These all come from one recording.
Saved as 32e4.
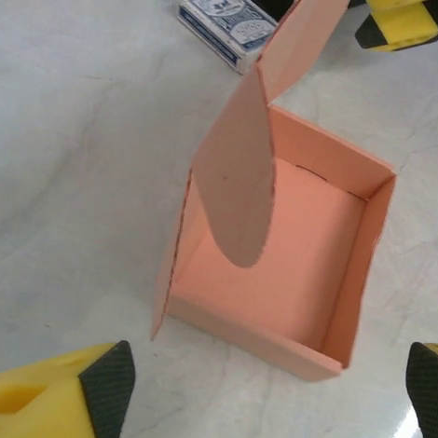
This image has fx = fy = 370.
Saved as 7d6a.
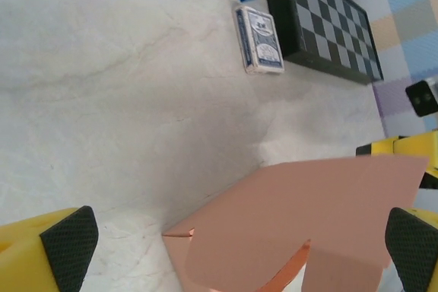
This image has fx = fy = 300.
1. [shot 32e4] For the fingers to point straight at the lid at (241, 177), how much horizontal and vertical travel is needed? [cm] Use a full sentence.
The end effector points straight at the lid at (241, 177) after shifting 0.6 cm to the left and 4.9 cm up.
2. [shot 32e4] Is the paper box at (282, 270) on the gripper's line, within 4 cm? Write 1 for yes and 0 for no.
0
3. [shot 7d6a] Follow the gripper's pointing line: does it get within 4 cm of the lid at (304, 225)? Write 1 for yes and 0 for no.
0
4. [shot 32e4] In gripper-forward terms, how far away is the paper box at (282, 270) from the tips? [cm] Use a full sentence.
The fingertips would come level with the paper box at (282, 270) after a forward move of 13.7 cm.
